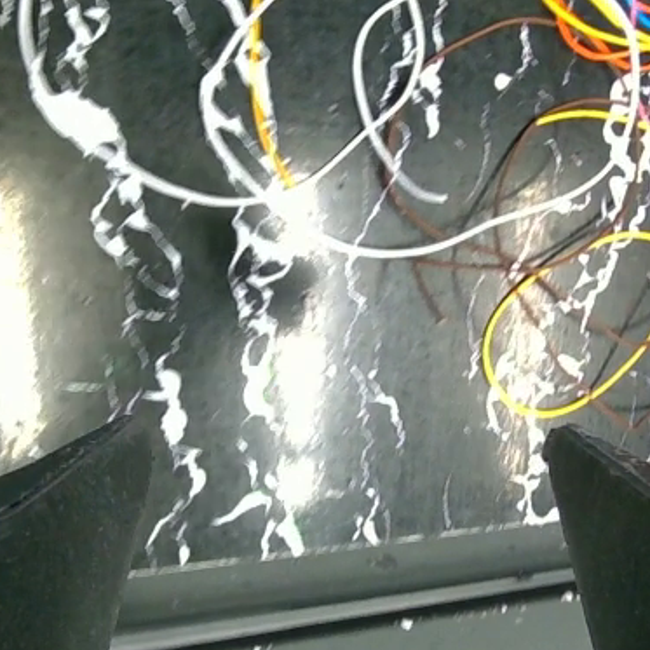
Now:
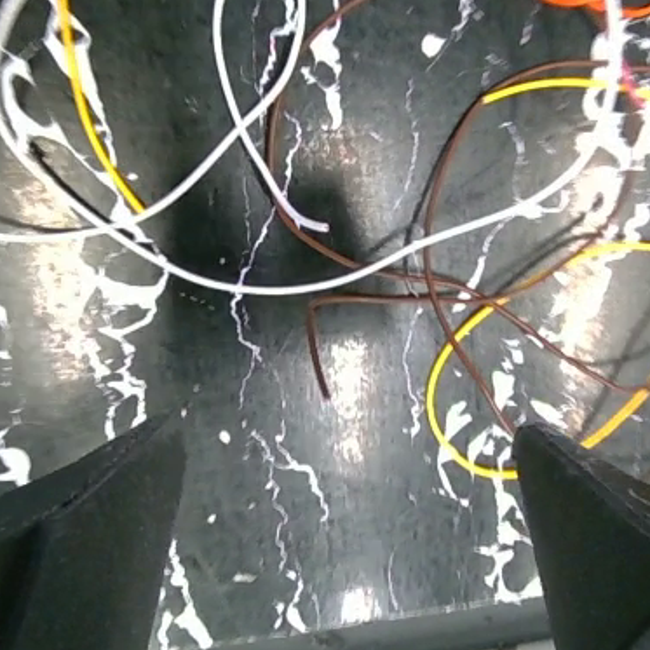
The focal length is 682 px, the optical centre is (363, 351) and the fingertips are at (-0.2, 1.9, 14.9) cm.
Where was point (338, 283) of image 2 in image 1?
[428, 250]
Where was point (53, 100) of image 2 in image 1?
[237, 100]
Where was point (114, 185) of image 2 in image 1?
[272, 166]
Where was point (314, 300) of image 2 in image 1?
[407, 264]
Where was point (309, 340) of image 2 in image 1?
[400, 295]
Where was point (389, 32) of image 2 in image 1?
[474, 69]
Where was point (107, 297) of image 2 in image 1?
[256, 252]
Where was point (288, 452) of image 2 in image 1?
[378, 386]
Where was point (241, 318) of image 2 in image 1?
[353, 274]
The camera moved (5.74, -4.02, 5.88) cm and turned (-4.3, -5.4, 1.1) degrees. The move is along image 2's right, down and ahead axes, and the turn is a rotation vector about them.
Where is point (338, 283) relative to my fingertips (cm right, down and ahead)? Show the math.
Same point in image 1: (428, 250)
Lens distortion: small
Without the rotation = (428, 250) rotated by (4.3, 5.4, -1.1) degrees = (493, 193)
Parallax in x = 493 − 338 = 155 px
Pixels from centre = 493 − 363 = 130 px
Depth = (focal length × move right − pixels from centre × move ahead) / parallax = (682 × 5.74 − 130 × 5.88) / 155 = (3914.68 − 764.4) / 155 = 3150.28 / 155 = 20.3 cm
Right of the camera = (x − centre x) × depth / focal length = (338 − 363) × 20.3 / 682 = -0.7 cm
Down from the camera = (y − centre y) × depth / focal length = (283 − 351) × 20.3 / 682 = -2.0 cm
From the fingertips = (right, down, depth) − fingertips = (-0.7, -2.0, 20.3) − (-0.2, 1.9, 14.9) = (-0.5, -3.9, 5.4) cm
Between the fingers? no
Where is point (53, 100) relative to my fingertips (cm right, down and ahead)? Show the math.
Same point in image 1: (237, 100)
Lens distortion: small
Without the rotation = (237, 100) rotated by (4.3, 5.4, -1.1) degrees = (294, 46)
Parallax in x = 294 − 53 = 241 px
Pixels from centre = 294 − 363 = -69 px
Depth = (focal length × move right − pixels from centre × move ahead) / parallax = (682 × 5.74 − (-69) × 5.88) / 241 = (3914.68 − (-405.72)) / 241 = 4320.4 / 241 = 17.9 cm
Right of the camera = (x − centre x) × depth / focal length = (53 − 363) × 17.9 / 682 = -8.1 cm
Down from the camera = (y − centre y) × depth / focal length = (100 − 351) × 17.9 / 682 = -6.6 cm
From the fingertips = (right, down, depth) − fingertips = (-8.1, -6.6, 17.9) − (-0.2, 1.9, 14.9) = (-7.9, -8.5, 3.0) cm
Between the fingers? no
